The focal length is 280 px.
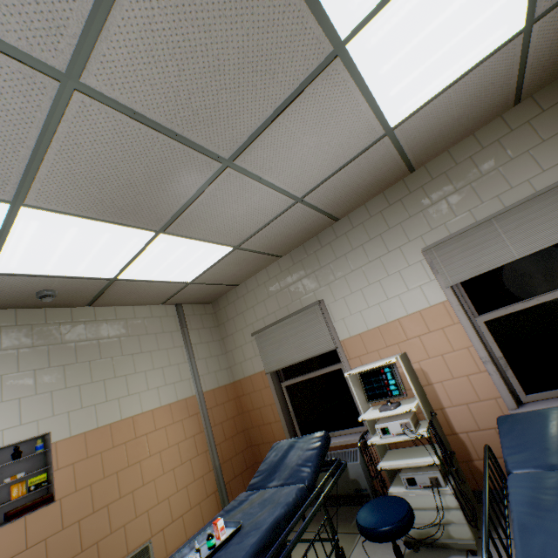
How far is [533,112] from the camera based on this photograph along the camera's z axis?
261 cm

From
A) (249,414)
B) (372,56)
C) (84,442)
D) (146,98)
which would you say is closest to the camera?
(146,98)

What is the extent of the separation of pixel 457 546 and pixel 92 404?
3677mm

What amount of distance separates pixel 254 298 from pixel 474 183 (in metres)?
3.21

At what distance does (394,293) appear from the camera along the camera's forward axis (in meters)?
3.25

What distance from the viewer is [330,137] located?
2.22m

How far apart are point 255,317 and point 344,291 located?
1.60m

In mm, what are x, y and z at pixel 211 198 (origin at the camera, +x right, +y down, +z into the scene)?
(-586, -699, 2418)

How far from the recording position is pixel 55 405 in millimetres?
2906

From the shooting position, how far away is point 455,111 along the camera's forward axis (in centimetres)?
244

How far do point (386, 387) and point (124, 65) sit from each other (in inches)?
120

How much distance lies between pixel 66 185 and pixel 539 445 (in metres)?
3.35

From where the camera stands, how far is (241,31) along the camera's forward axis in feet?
4.45

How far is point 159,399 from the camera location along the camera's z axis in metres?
3.71

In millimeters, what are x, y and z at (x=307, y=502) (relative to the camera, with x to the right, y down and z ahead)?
(231, 1821, 2271)

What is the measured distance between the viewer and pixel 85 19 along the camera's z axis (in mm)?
1136

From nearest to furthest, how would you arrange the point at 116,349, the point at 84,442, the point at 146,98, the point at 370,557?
the point at 146,98 < the point at 370,557 < the point at 84,442 < the point at 116,349

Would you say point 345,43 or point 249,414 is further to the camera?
point 249,414

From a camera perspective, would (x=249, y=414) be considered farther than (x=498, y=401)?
Yes

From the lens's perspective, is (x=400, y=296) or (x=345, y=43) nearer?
(x=345, y=43)

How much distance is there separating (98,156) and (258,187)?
1209mm

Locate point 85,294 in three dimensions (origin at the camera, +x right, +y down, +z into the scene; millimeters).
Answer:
(-2241, 177, 3238)

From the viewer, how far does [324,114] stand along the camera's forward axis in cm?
199
